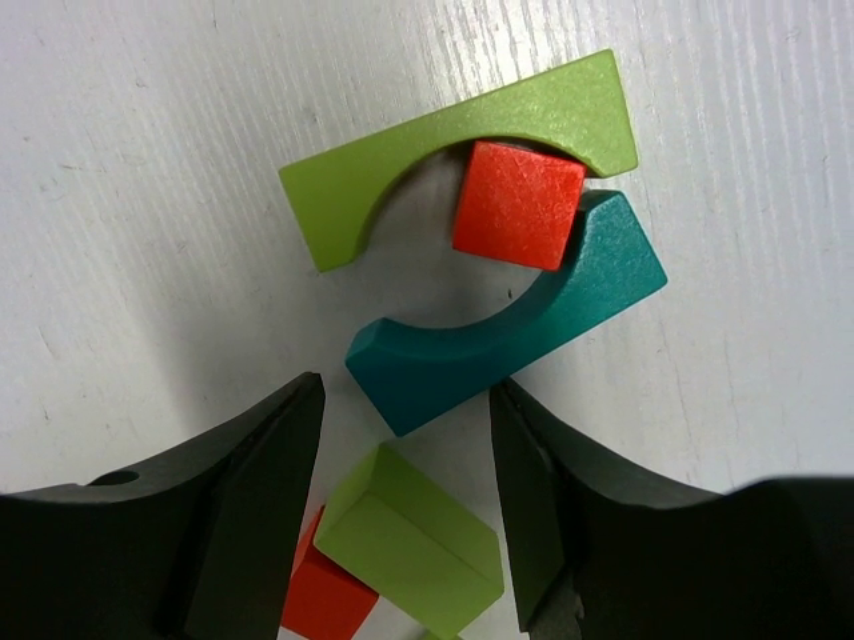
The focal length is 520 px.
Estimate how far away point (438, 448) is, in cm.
15.9
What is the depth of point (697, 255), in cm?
14.1
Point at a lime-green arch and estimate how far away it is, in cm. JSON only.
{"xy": [561, 115], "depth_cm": 11.0}
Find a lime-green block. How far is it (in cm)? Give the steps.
Position in the image: (406, 540)
Endpoints: (378, 591), (454, 497)
Apparent span = sqrt((454 - 378)^2 + (591 - 497)^2) = 121 px
Physical span: about 3.5 cm
Depth = focal length * physical span / apparent span = 520 * 3.5 / 121 = 15.0 cm
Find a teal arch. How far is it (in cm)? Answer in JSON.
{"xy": [507, 347], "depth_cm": 12.4}
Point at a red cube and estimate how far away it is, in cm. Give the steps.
Position in the image: (518, 203)
Endpoints: (461, 192), (572, 220)
Apparent span = sqrt((572 - 461)^2 + (220 - 192)^2) = 114 px
Physical span: about 2.5 cm
Depth = focal length * physical span / apparent span = 520 * 2.5 / 114 = 11.4 cm
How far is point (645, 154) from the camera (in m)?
0.134
